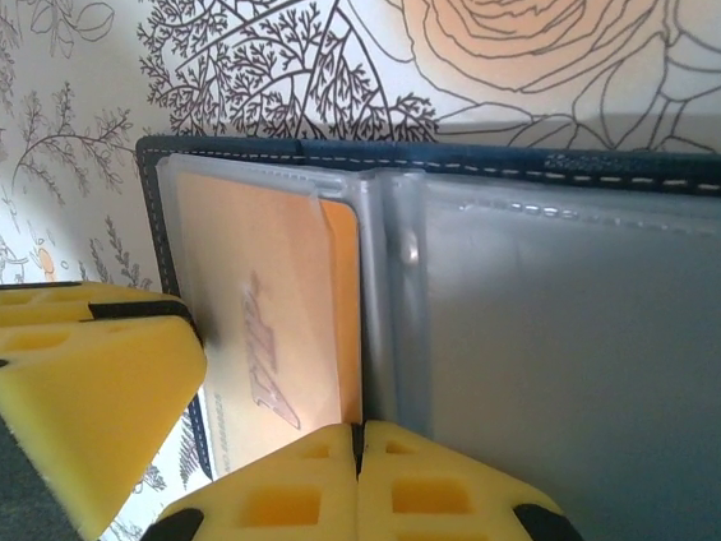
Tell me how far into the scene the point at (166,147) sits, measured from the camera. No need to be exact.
12 centimeters
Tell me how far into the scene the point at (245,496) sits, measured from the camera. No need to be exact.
7 centimeters
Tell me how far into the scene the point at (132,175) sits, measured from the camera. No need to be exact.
13 centimeters
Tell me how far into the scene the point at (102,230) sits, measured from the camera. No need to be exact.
16 centimeters
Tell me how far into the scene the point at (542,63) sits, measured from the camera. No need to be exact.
6 centimeters
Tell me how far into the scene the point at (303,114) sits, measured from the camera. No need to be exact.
9 centimeters
